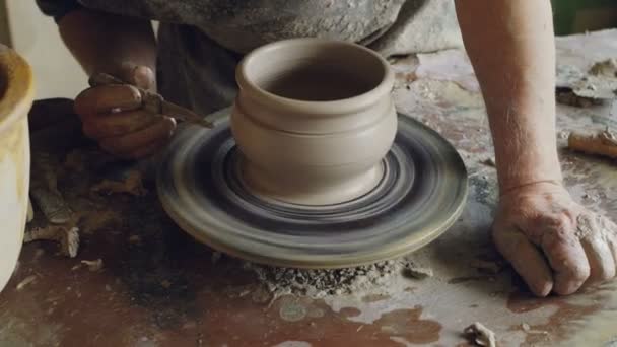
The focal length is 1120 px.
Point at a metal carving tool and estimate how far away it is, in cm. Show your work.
Pixel: (154, 101)
Endpoints: (92, 75), (212, 127)
Apparent size = √((212 − 92)² + (127 − 75)²) = 131 px
True size ≈ 13.9 cm
Depth = focal length × true size / apparent size = 1120 × 13.9 / 131 = 118.8 cm
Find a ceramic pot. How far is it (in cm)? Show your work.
Pixel: (313, 120)
Endpoints: (294, 203), (331, 41)
Apparent size = √((331 − 294)² + (203 − 41)²) = 166 px
True size ≈ 15.7 cm
Depth = focal length × true size / apparent size = 1120 × 15.7 / 166 = 105.9 cm
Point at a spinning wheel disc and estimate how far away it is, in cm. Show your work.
Pixel: (313, 228)
Endpoints: (160, 198), (462, 204)
Apparent size = √((462 − 160)² + (204 − 198)²) = 302 px
True size ≈ 28.6 cm
Depth = focal length × true size / apparent size = 1120 × 28.6 / 302 = 106.1 cm
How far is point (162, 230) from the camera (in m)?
1.12
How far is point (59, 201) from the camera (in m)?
1.15
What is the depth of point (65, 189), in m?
1.18
